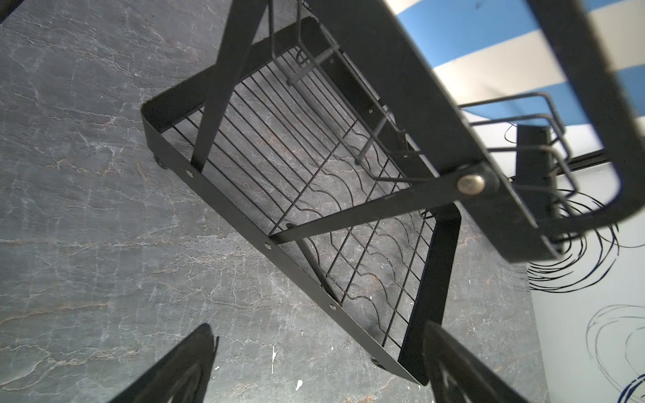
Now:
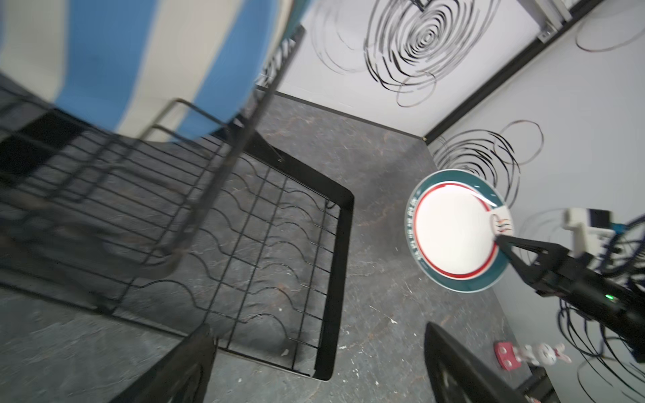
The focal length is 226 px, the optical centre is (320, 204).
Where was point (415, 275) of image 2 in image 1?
[480, 314]
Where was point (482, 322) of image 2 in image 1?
[527, 386]
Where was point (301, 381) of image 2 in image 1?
[376, 372]
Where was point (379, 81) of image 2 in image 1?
hidden
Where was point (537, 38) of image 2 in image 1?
out of view
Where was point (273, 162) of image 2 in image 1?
[396, 155]
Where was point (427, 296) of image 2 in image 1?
[486, 339]
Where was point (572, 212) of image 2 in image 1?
out of view
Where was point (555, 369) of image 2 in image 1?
out of view
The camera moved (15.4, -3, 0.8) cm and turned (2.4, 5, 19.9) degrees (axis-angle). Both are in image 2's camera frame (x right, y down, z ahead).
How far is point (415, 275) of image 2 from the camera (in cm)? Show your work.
Same point in image 1: (480, 314)
Lens distortion: small, but non-square pixels can throw off triangulation
Depth: about 51.2 cm
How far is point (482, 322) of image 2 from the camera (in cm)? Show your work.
Same point in image 1: (527, 386)
Lens distortion: small, but non-square pixels can throw off triangulation
Depth: about 55.1 cm
